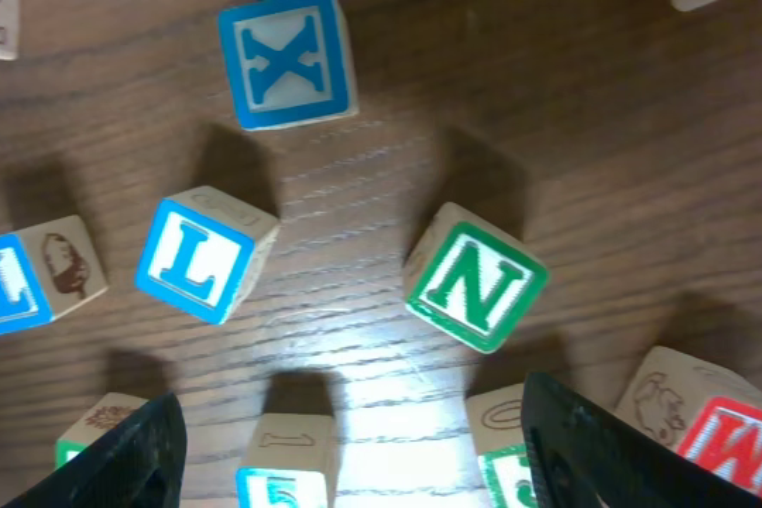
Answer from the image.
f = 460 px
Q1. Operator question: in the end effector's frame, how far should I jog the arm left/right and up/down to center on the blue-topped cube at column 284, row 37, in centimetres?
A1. 1.4 left; 7.2 up

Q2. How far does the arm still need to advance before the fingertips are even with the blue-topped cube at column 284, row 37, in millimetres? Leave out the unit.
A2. 54

